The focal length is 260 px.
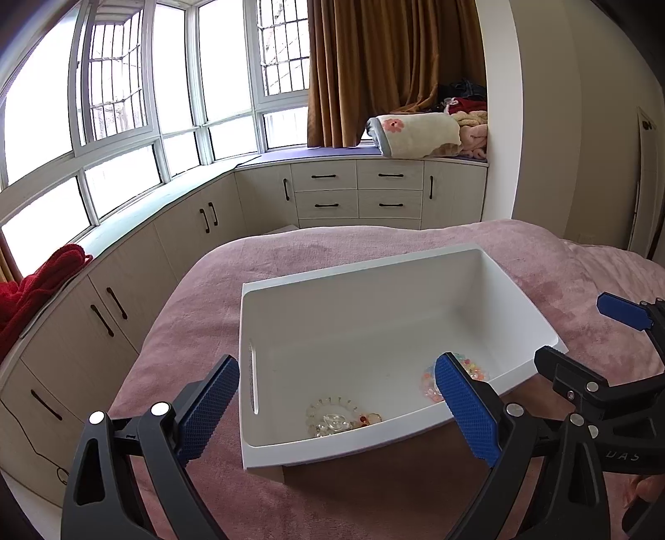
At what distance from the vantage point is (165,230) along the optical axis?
83.8 cm

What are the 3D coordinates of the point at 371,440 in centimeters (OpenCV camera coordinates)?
(2.3, 9.6, 13.8)

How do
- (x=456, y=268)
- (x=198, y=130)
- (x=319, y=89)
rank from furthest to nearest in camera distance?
(x=198, y=130) → (x=319, y=89) → (x=456, y=268)

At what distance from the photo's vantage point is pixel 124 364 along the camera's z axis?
616 millimetres

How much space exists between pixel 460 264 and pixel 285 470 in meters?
0.304

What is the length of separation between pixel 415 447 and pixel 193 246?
1.141m

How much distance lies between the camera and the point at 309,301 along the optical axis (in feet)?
0.903

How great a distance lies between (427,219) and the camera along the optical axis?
1346 millimetres

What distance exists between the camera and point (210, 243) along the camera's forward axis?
3.787 ft

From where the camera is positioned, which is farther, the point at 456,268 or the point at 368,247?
the point at 368,247

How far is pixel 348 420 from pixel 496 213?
127.6 centimetres

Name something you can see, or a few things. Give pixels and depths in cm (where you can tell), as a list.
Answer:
- clear beaded bracelet (337, 418)
- white plastic bin (358, 274): 26.8 cm
- colourful beaded bracelet (474, 370)
- bed stand cream cabinets (358, 195): 132.2 cm

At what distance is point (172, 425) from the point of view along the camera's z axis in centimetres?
5.9

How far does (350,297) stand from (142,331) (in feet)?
2.796

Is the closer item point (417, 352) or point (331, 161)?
point (417, 352)

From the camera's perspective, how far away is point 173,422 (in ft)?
0.197

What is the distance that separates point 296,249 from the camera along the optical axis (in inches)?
17.91

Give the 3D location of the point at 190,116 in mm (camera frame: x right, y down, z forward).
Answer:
(-1206, -1416, 1517)
